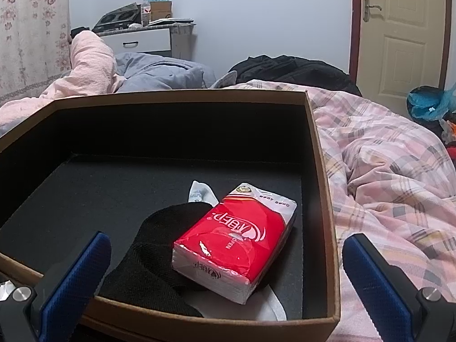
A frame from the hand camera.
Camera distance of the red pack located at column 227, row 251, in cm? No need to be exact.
The z-distance from the camera to the red pack located at column 227, row 251 is 17 cm.

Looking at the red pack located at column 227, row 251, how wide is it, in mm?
The true width of the red pack located at column 227, row 251 is 57 mm.

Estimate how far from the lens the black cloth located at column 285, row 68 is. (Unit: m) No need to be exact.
The black cloth located at column 285, row 68 sits 1.03 m from the camera.

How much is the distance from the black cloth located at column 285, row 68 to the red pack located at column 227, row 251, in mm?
The vector from the black cloth located at column 285, row 68 to the red pack located at column 227, row 251 has a length of 988 mm.

